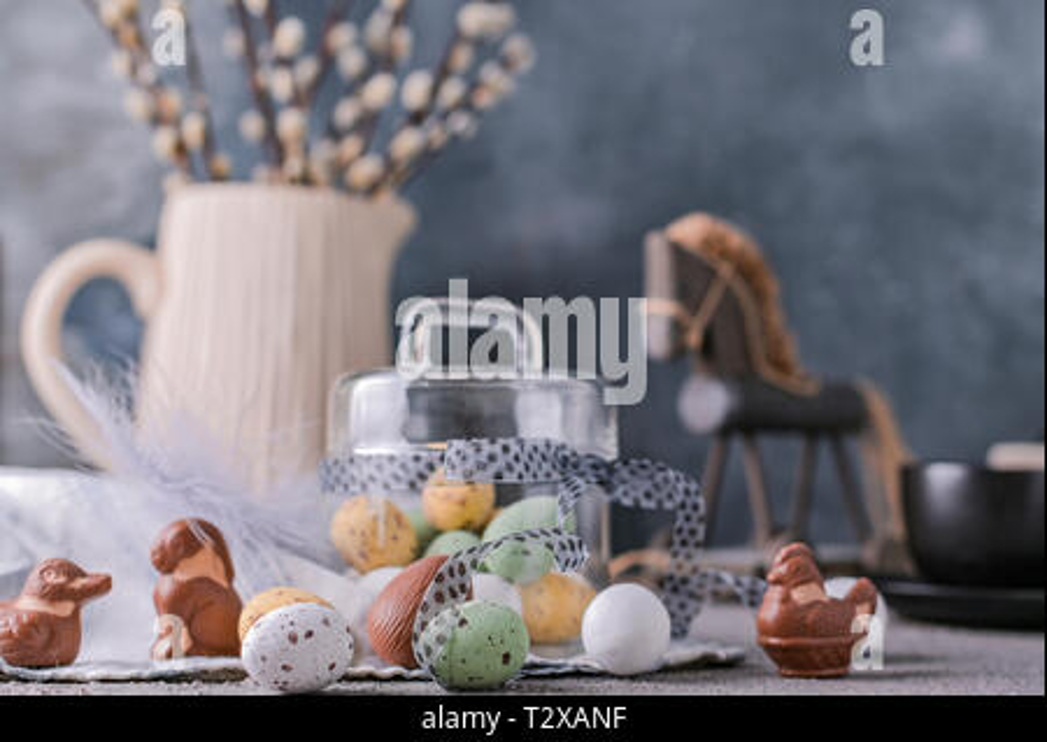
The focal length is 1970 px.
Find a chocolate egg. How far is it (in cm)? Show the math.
Position in the image: (401, 612)
Edges: (382, 659), (426, 557)
Span in pixels = √((426 − 382)² + (659 − 557)²) = 111 px
True span ≈ 3.3 cm
Depth = focal length × true span ÷ span in pixels = 1970 × 3.3 ÷ 111 = 58.6 cm
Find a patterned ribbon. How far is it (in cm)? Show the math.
Position in the image: (573, 484)
Edges: (326, 461), (764, 587)
Span in pixels = √((764 − 326)² + (587 − 461)²) = 456 px
True span ≈ 14.6 cm
Depth = focal length × true span ÷ span in pixels = 1970 × 14.6 ÷ 456 = 63.1 cm
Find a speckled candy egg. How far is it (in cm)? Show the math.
Position in the image: (298, 647)
Edges: (243, 659), (352, 638)
Span in pixels = √((352 − 243)² + (659 − 638)²) = 111 px
True span ≈ 3.1 cm
Depth = focal length × true span ÷ span in pixels = 1970 × 3.1 ÷ 111 = 55.0 cm
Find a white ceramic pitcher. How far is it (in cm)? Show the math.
Position in the image: (236, 315)
Edges: (31, 371), (389, 273)
Span in pixels = √((389 − 31)² + (371 − 273)²) = 371 px
True span ≈ 16.6 cm
Depth = focal length × true span ÷ span in pixels = 1970 × 16.6 ÷ 371 = 88.1 cm
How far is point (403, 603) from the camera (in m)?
0.577
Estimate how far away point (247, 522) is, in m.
0.641
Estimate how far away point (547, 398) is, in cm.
65.5
